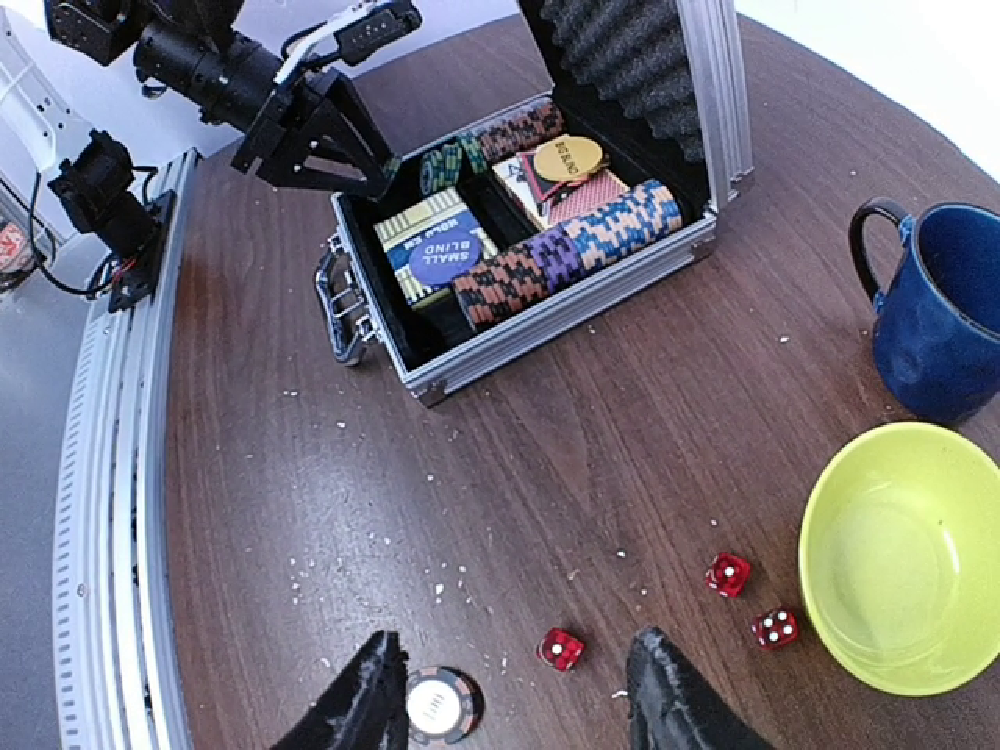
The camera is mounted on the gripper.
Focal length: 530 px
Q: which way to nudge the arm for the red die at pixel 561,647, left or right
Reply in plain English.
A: Relative to the end effector, the red die at pixel 561,647 falls on the right.
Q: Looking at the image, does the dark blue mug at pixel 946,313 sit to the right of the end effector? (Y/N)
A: Y
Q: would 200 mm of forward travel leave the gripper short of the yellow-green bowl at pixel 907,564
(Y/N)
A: N
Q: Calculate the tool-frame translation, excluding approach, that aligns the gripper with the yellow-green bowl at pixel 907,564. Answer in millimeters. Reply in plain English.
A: Aligning the claw with the yellow-green bowl at pixel 907,564 in the gripper's own frame takes 183 mm to the right and 70 mm down.
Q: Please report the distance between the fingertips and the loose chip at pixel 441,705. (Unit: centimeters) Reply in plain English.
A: Measured at the fingertips, my distance to the loose chip at pixel 441,705 is 16.0 cm.
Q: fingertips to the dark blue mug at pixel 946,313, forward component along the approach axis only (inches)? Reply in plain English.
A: Depth-wise, along the approach, the dark blue mug at pixel 946,313 lies in front of the fingers by 4.1 in.
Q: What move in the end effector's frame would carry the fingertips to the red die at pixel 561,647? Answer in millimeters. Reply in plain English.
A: The fingertips will meet the red die at pixel 561,647 after a gripper-frame move of 22 mm to the right, 107 mm down and 81 mm forward.
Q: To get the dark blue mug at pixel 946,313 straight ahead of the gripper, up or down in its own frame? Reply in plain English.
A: For pointing at the dark blue mug at pixel 946,313, the required vertical shift in the gripper's frame is up.
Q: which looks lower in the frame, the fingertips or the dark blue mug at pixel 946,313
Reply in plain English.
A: In the frame, the fingertips appear lower than the dark blue mug at pixel 946,313.
